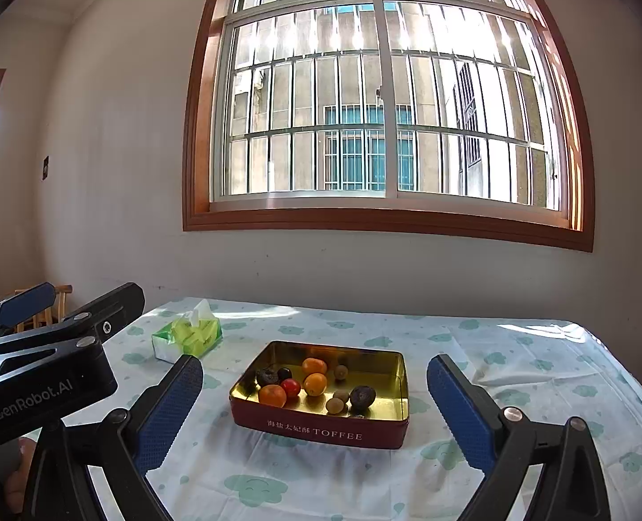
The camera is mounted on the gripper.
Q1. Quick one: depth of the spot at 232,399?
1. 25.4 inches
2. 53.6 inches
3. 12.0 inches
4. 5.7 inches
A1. 3

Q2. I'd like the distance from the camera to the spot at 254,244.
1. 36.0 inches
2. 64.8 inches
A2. 1

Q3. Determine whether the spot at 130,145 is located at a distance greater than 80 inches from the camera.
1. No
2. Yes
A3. 1

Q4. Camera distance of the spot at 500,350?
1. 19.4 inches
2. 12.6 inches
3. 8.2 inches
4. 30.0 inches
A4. 1

